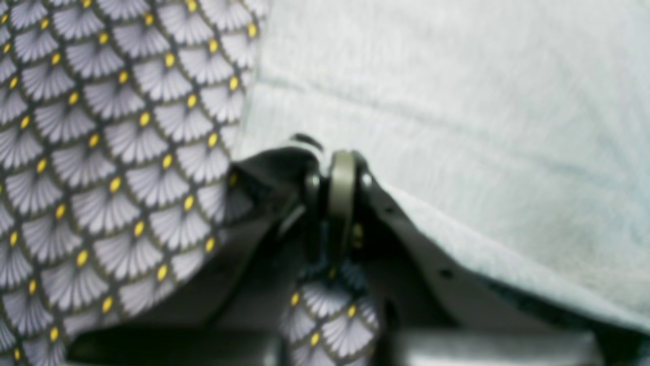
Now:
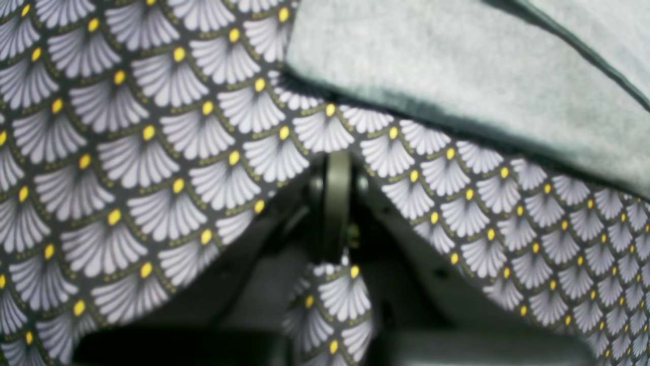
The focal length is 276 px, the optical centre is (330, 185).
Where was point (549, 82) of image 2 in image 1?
[471, 82]
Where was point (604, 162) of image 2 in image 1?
[524, 146]
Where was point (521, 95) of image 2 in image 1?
[447, 92]
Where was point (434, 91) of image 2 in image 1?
[373, 88]
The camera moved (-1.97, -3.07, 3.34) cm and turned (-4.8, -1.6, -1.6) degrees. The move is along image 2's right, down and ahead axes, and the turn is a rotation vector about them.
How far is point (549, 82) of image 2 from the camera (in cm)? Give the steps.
Same point in image 1: (471, 82)
Lens distortion: small
Without the rotation = (471, 82) rotated by (4.8, 1.6, 1.6) degrees = (489, 57)
Parallax in x = 489 - 549 = -60 px
Pixels from centre = 489 - 330 = 159 px
Depth = (focal length * move right - pixels from centre * move ahead) / parallax = (276 * (-1.97) - 159 * 3.34) / (-60) = (-543.72 - 531.06) / (-60) = -1074.78 / (-60) = 17.9 cm
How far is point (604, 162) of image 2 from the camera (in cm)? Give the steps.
Same point in image 1: (524, 146)
Lens distortion: small
Without the rotation = (524, 146) rotated by (4.8, 1.6, 1.6) degrees = (540, 127)
Parallax in x = 540 - 604 = -64 px
Pixels from centre = 540 - 330 = 210 px
Depth = (focal length * move right - pixels from centre * move ahead) / parallax = (276 * (-1.97) - 210 * 3.34) / (-64) = (-543.72 - 701.4) / (-64) = -1245.12 / (-64) = 19.5 cm
